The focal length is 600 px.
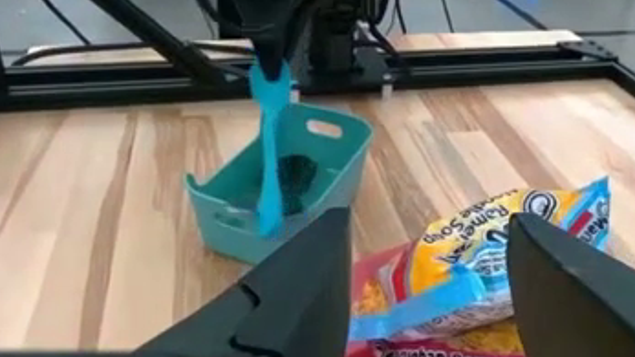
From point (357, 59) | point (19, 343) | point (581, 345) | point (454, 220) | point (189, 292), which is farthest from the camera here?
point (357, 59)

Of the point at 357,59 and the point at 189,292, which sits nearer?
the point at 189,292

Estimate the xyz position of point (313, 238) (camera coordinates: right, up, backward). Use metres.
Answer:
(0.000, -0.009, -0.091)

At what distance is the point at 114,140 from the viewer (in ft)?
1.958

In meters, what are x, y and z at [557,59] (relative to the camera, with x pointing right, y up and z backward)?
(0.323, 0.160, -0.765)

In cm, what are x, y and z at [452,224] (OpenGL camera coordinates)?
(7.4, -2.5, -32.0)

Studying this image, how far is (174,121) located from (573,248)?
57.6 centimetres

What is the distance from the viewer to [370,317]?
0.333m

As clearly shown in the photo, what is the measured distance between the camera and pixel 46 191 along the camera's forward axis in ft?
1.717

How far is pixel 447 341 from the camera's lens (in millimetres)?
302

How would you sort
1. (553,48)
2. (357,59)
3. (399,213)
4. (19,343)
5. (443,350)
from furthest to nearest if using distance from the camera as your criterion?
(553,48), (357,59), (399,213), (19,343), (443,350)

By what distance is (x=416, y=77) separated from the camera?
0.697 metres

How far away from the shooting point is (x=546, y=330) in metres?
0.085

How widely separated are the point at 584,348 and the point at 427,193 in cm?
45.9

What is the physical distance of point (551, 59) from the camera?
76.4 centimetres

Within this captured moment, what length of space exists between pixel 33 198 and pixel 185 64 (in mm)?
212

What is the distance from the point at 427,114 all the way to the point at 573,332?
590 mm

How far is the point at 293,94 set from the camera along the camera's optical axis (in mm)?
662

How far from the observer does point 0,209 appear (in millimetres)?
504

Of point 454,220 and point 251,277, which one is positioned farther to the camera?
point 454,220

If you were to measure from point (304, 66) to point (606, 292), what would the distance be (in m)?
0.630

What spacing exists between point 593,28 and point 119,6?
10.933ft

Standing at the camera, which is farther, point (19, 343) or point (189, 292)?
point (189, 292)
